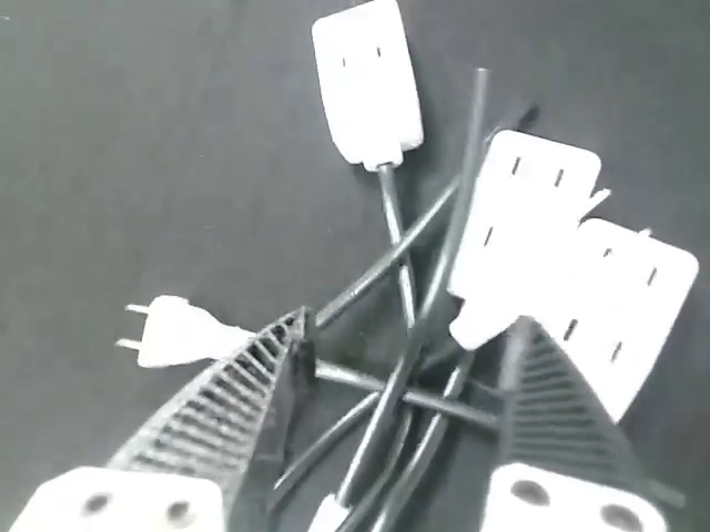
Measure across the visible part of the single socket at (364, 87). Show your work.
Actual size ~ 3.1 cm
Opposite edges: (322, 97), (414, 76)
Size in the image = sqrt((414 - 322)**2 + (97 - 76)**2) = 94 px
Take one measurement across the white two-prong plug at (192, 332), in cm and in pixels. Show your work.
Actual size ~ 2.3 cm
Opposite edges: (188, 300), (196, 362)
Size in the image = sqrt((196 - 188)**2 + (362 - 300)**2) = 63 px
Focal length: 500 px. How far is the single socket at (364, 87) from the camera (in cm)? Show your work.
Depth = focal length * actual size / size in the image = 500 * 3.1 / 94 = 16.5 cm
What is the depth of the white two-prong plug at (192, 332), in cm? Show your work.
Depth = focal length * actual size / size in the image = 500 * 2.3 / 63 = 18.3 cm
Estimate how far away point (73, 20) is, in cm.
22.5
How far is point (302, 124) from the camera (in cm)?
18.5
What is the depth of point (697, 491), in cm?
13.1
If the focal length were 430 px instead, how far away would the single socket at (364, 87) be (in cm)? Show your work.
Depth = focal length * actual size / size in the image = 430 * 3.1 / 94 = 14.2 cm
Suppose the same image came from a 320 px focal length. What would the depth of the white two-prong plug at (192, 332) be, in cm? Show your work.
Depth = focal length * actual size / size in the image = 320 * 2.3 / 63 = 11.7 cm
